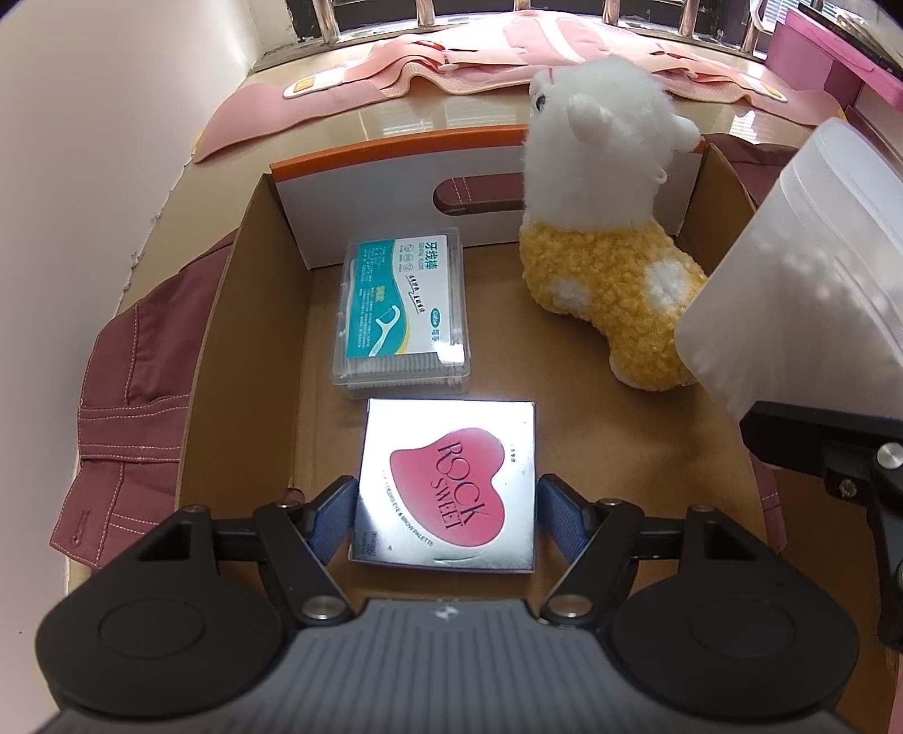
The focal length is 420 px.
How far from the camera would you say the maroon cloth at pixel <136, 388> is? 19.5 cm
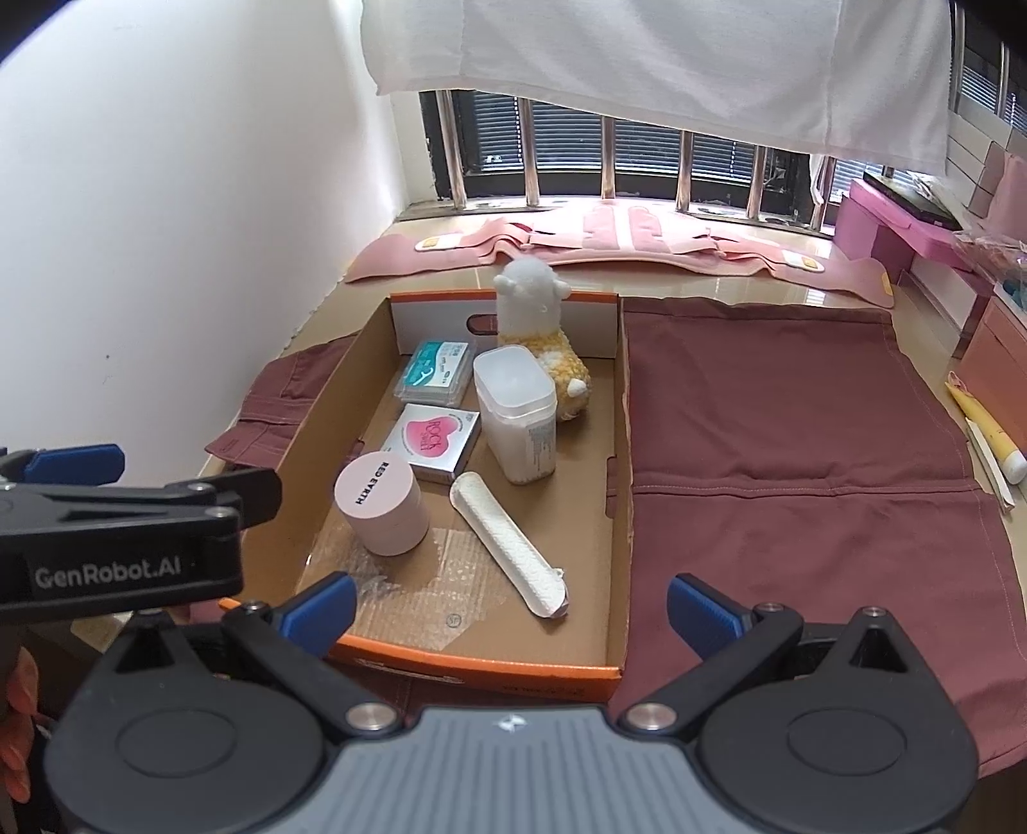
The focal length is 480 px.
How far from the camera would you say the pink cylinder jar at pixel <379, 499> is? 29.8 cm
